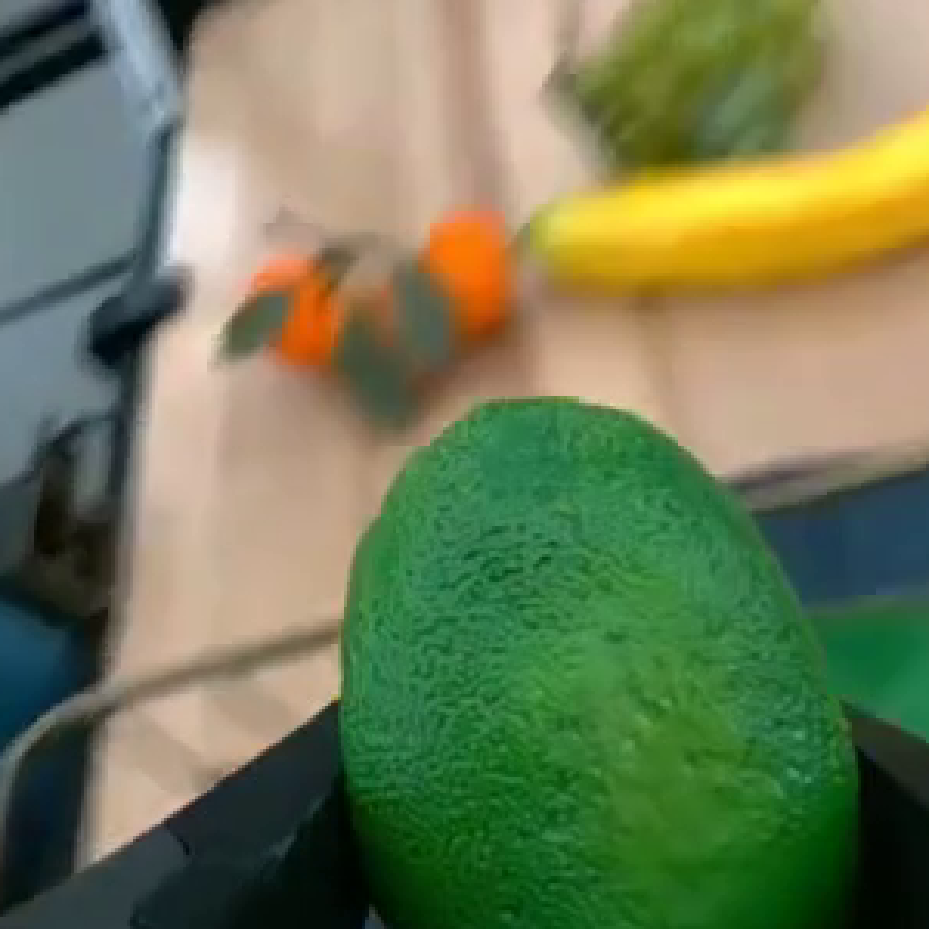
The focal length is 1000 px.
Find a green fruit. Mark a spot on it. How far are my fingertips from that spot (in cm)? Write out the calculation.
Where the fingertips would meet: pixel (582, 732), depth ≈ 10.9 cm
Green fruit: pixel (599, 775), depth ≈ 7.7 cm
Forward = object depth − fingertip depth = 7.7 − 10.9 = -3.2 cm
Right of the fingertips ≈ -0.2 cm
Down from the fingertips ≈ -0.2 cm
Distance = √(forward² + right² + down²) = √((-3.2)² + (-0.2)² + (-0.2)²) = 3.2 cm
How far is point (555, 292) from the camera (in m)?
0.39
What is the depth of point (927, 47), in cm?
37.2
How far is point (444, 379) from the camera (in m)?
0.39
